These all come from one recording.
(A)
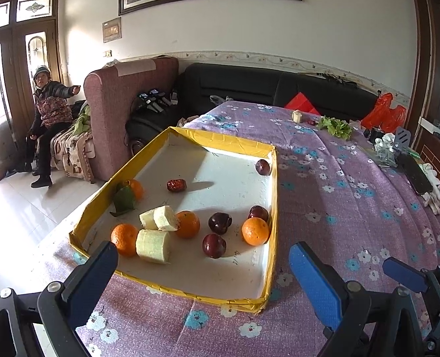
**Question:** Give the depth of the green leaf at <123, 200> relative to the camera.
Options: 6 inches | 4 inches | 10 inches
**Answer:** 10 inches

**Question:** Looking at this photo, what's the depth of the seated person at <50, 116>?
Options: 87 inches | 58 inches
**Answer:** 58 inches

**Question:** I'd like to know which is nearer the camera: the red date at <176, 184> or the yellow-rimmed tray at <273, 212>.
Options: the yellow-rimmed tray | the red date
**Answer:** the yellow-rimmed tray

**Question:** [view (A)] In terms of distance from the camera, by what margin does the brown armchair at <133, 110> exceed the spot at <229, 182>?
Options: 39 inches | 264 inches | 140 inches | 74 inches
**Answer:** 39 inches

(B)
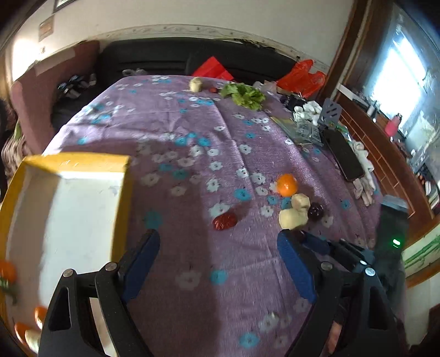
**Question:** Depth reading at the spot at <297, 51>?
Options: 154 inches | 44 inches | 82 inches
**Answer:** 44 inches

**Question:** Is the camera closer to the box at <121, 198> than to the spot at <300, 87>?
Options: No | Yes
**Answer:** Yes

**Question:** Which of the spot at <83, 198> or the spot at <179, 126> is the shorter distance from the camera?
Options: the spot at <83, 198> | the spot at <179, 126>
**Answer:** the spot at <83, 198>

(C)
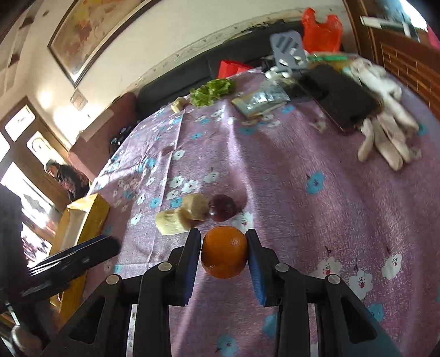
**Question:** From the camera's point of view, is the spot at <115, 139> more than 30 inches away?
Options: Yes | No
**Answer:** Yes

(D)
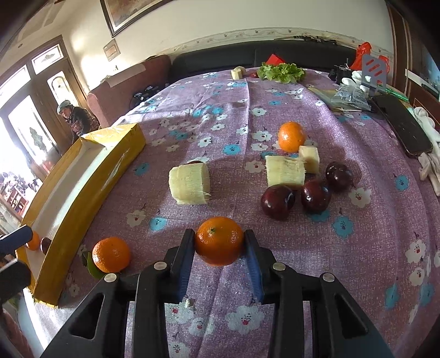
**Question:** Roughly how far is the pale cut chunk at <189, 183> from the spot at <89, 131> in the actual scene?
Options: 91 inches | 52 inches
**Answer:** 91 inches

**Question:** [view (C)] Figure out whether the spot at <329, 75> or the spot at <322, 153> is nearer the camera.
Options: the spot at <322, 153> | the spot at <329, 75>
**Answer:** the spot at <322, 153>

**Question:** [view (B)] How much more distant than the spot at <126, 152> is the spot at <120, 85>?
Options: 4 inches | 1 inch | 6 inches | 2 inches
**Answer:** 6 inches

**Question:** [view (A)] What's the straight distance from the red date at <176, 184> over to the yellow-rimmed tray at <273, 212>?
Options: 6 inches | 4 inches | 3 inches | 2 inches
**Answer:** 6 inches

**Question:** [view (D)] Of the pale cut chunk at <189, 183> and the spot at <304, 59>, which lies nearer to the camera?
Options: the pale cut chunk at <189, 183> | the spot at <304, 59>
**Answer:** the pale cut chunk at <189, 183>

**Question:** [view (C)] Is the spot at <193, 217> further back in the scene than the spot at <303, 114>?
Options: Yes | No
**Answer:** No

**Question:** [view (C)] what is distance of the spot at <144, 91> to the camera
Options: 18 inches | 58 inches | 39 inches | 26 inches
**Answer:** 58 inches

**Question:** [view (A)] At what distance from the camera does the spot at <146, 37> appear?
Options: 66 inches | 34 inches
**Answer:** 66 inches

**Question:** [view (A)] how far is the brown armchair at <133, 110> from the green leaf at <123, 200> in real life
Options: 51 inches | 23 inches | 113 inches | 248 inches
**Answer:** 51 inches

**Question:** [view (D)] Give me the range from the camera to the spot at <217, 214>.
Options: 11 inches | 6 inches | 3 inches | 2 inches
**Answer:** 6 inches

